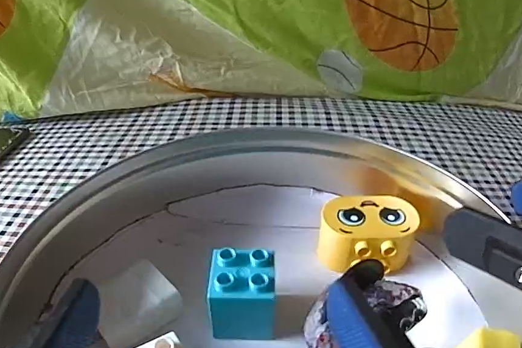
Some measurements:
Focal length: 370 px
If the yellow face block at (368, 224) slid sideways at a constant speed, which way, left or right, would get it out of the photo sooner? right
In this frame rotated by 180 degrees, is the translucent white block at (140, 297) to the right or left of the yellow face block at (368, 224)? right
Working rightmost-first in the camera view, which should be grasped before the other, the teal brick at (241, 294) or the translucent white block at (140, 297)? the teal brick
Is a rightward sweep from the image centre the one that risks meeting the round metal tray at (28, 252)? no
